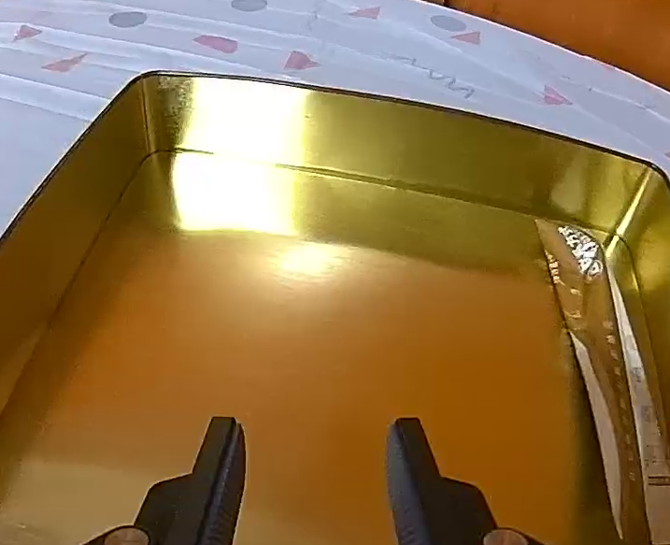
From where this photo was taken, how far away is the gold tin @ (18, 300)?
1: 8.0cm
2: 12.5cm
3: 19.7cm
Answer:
3
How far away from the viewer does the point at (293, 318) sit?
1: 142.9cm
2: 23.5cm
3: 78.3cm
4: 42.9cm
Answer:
2
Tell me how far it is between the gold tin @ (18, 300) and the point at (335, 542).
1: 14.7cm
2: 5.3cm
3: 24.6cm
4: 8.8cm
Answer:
1
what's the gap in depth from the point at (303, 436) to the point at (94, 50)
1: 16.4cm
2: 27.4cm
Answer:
1
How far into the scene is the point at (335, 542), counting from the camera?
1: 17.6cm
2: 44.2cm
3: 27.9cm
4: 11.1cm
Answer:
1
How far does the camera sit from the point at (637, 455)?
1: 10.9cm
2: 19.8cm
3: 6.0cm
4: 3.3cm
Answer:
2
